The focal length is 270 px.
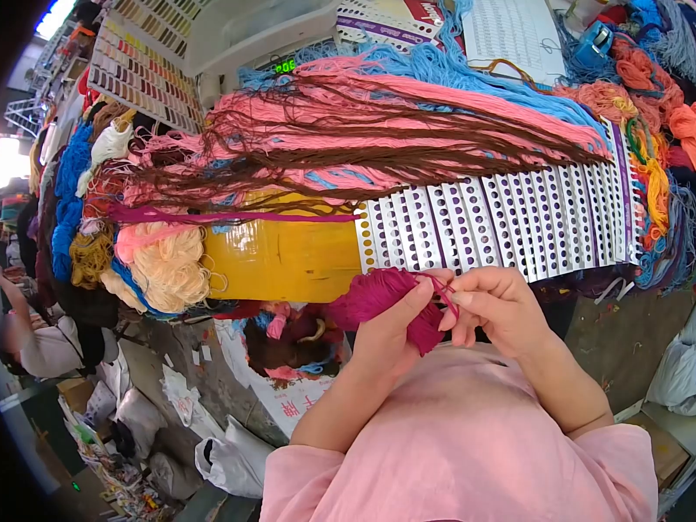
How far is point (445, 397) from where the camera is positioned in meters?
0.25

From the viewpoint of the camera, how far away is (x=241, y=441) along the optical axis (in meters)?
1.10

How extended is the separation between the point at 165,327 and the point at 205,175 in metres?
1.38

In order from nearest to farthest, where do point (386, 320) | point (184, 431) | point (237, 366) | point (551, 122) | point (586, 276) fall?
point (386, 320), point (551, 122), point (586, 276), point (237, 366), point (184, 431)

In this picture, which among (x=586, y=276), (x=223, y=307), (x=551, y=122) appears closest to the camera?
(x=551, y=122)

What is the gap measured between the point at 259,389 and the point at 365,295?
1167 millimetres

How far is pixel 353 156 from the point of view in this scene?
13.39 inches

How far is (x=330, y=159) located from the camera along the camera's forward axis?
35.2 cm

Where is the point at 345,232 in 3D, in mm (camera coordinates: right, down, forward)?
(-4, -43, 396)

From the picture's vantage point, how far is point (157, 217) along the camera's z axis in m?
0.36

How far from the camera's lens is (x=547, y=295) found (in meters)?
0.33

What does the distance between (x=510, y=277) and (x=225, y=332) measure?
1.25m

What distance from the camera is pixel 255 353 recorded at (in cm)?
93.6

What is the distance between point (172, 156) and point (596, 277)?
70.6 cm

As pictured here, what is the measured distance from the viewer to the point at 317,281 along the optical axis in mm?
420

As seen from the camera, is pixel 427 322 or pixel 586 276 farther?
pixel 586 276

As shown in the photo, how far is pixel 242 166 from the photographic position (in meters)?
0.39

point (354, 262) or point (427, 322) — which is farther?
point (354, 262)

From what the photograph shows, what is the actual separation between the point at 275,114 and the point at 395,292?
1.014 ft

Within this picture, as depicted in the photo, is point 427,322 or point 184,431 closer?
point 427,322

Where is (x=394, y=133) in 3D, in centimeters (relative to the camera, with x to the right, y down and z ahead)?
(5.8, -16.8, 32.0)

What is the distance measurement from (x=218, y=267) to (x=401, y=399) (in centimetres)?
37.7

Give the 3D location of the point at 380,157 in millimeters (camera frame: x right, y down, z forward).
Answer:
(41, -135, 329)
